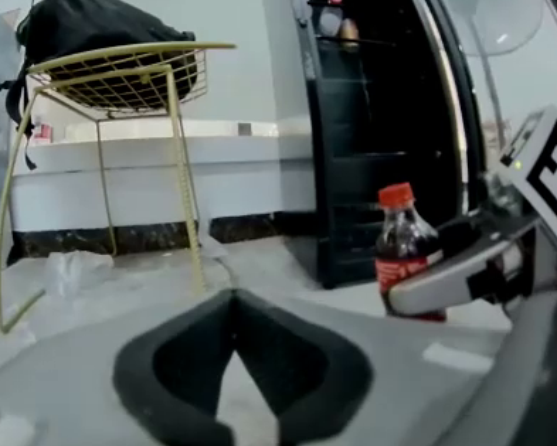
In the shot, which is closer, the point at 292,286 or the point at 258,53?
the point at 292,286

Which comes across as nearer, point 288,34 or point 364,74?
point 288,34

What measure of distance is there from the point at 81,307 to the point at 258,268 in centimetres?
42.2

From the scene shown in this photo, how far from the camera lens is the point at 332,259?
0.428 metres

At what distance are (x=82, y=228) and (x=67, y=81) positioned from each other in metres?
0.512

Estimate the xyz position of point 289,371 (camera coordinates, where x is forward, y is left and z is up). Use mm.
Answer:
(81, -7, -59)

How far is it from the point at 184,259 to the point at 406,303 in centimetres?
58.2

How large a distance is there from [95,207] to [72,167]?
15.8 centimetres

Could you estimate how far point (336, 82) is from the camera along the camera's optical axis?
2.010 ft

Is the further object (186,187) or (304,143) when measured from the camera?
(304,143)

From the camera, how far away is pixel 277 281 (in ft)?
1.643

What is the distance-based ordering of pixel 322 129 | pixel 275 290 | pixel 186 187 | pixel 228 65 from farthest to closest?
1. pixel 228 65
2. pixel 275 290
3. pixel 322 129
4. pixel 186 187

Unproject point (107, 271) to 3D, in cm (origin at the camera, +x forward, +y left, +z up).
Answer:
(40.5, 39.5, -13.4)

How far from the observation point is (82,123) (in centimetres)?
53.1

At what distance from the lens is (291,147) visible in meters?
0.558

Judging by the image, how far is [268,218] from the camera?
823 millimetres

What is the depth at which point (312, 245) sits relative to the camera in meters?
0.456

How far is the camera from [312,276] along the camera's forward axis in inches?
18.44

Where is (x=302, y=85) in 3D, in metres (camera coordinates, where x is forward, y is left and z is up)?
(0.383, -0.061, 0.273)

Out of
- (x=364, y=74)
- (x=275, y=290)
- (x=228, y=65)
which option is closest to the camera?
(x=275, y=290)

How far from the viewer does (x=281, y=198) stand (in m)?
0.836

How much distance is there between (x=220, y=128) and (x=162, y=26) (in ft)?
1.853

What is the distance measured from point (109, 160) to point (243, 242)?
1.809 ft
